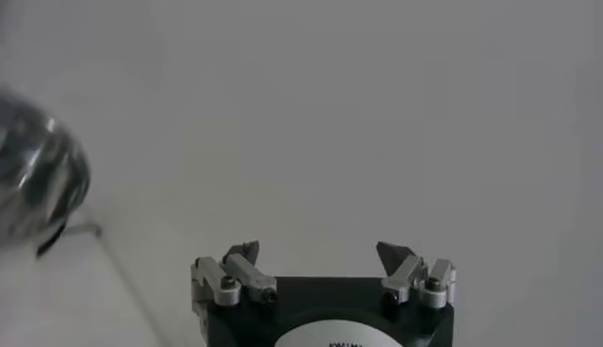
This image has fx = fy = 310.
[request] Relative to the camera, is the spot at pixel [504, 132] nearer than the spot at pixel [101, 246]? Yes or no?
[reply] Yes
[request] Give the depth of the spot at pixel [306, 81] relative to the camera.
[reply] Around 46.0 cm
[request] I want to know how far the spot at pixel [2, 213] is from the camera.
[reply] Around 31.4 cm
